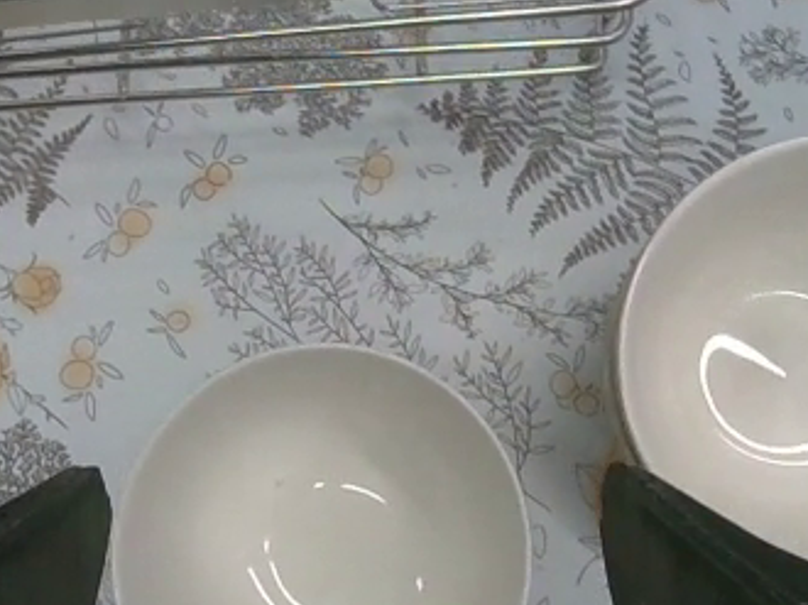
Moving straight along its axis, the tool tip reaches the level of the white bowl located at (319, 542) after 83 millimetres.
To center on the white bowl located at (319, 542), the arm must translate left.
